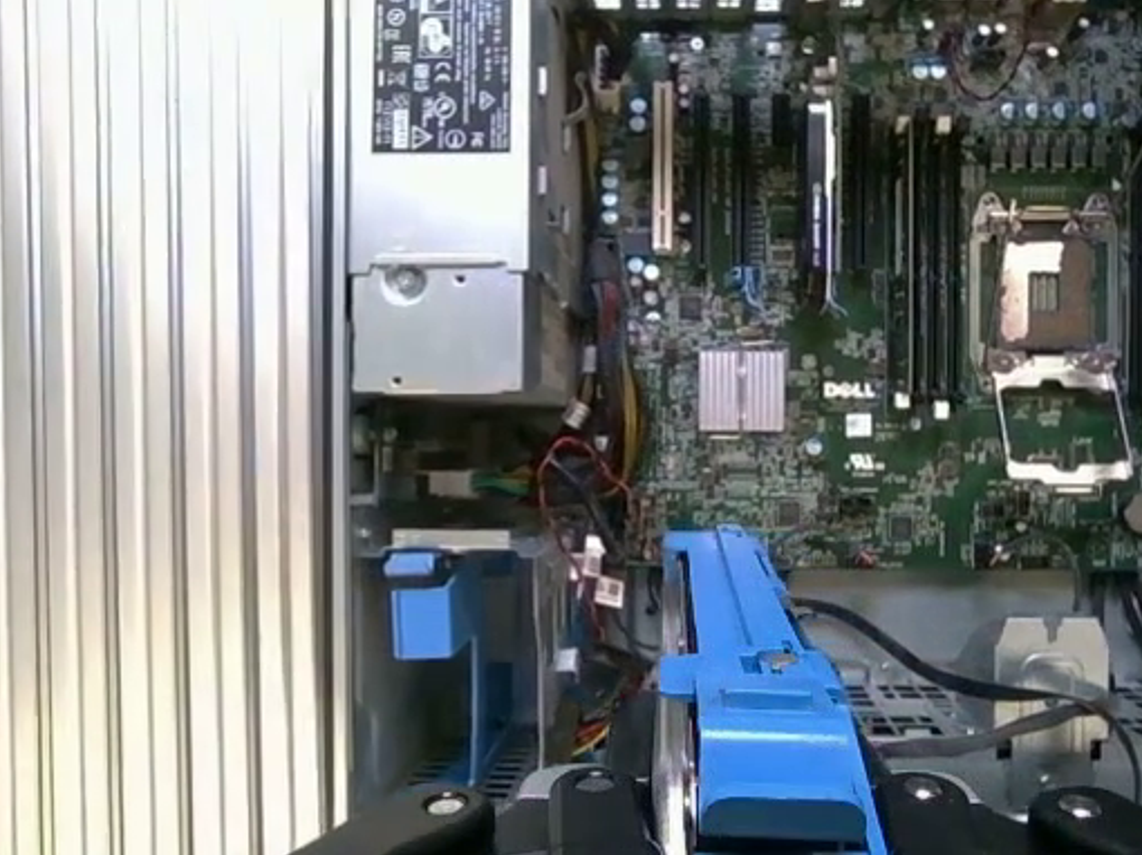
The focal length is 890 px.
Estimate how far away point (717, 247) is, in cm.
46.6
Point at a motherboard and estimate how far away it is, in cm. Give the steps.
Position in the image: (916, 240)
Edge pixels: (909, 5), (909, 565)
Apparent span = 565 − 5 = 560 px
True span ≈ 29.3 cm
Depth = focal length × true span / apparent span = 890 × 29.3 / 560 = 46.6 cm
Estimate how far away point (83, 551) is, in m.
0.501
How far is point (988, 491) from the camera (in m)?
0.465
